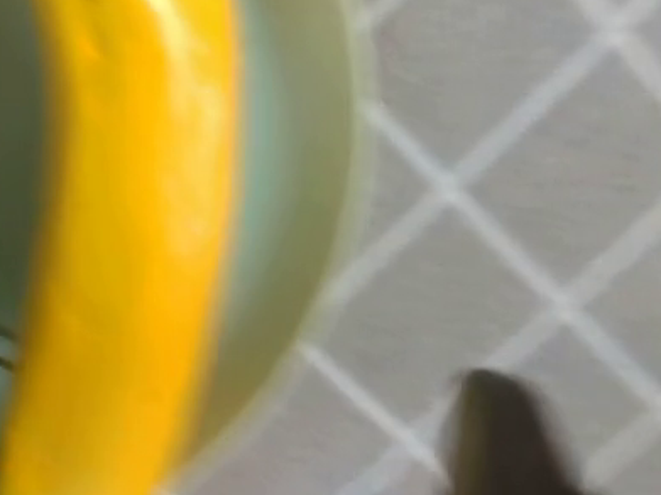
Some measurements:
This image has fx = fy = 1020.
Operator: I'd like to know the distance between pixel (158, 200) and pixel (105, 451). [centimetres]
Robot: ~4.4 cm
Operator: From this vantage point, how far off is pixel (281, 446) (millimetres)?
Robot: ~233 mm
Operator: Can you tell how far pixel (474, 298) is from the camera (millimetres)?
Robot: ~229 mm
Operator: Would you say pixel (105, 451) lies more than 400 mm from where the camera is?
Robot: no
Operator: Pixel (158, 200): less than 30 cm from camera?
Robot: yes
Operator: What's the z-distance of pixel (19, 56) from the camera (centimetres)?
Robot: ~19.3 cm
